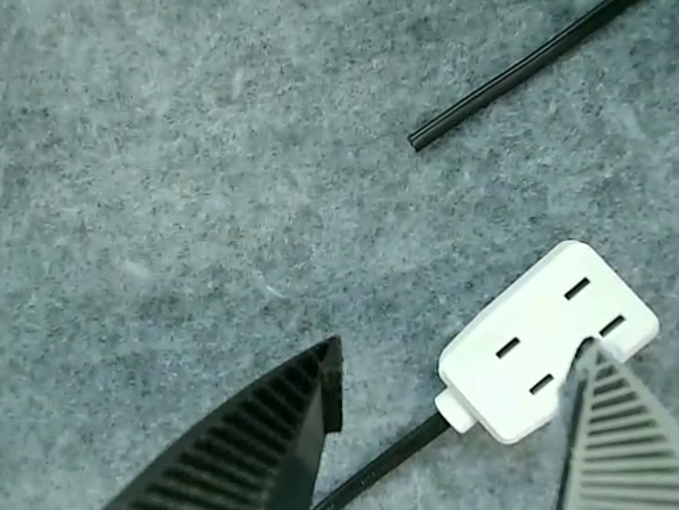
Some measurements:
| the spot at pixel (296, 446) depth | 3.9 inches |
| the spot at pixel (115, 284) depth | 7.0 inches |
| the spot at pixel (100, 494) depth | 7.0 inches |
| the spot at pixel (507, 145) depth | 6.4 inches |
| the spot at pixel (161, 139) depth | 7.0 inches |
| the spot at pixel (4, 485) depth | 7.2 inches |
